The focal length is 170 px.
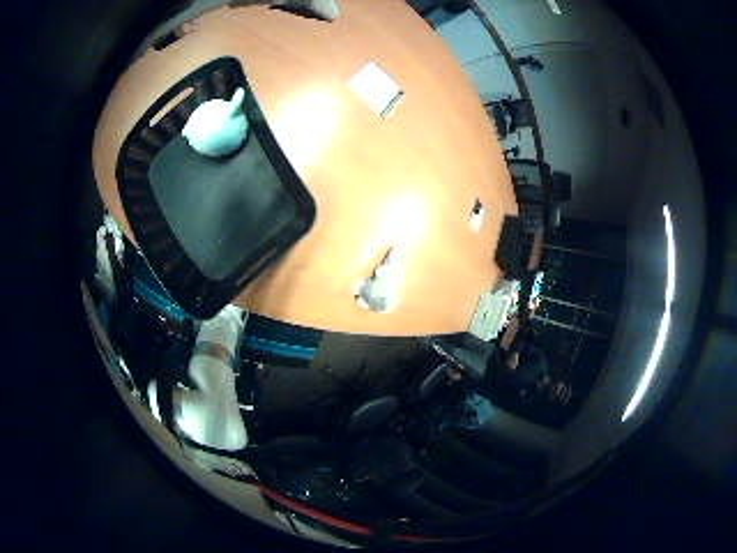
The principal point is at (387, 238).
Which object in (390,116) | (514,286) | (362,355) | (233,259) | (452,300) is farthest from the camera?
(362,355)

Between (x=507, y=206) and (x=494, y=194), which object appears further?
(x=507, y=206)

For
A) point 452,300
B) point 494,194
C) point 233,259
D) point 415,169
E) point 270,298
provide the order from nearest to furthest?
1. point 233,259
2. point 270,298
3. point 415,169
4. point 452,300
5. point 494,194

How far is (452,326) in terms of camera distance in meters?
0.959

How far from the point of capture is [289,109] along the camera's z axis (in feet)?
1.000

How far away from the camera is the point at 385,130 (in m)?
0.471

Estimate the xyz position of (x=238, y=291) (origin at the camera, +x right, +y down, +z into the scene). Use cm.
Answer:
(-23.1, 8.7, 20.2)

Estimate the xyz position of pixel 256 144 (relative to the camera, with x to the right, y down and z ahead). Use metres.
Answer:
(-0.283, -0.197, 0.283)

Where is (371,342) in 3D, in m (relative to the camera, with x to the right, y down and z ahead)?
(-0.162, 1.084, 1.563)

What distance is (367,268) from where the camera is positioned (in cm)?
50.9

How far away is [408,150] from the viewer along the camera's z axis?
0.536m

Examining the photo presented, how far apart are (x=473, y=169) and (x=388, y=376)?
2.439 meters

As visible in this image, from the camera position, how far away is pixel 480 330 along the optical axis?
1.083 m

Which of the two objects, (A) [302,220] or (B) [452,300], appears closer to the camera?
(A) [302,220]

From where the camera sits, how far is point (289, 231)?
1.025 feet

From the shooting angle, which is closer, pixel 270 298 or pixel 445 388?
pixel 270 298

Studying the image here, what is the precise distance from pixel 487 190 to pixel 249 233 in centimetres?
115.5

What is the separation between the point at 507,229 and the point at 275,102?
1536 mm

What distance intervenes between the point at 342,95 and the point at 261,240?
0.420 meters

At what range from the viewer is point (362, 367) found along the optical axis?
1528 millimetres

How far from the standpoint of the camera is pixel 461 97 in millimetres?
701

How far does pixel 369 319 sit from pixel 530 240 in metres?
3.991

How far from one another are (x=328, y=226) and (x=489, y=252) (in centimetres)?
114.8
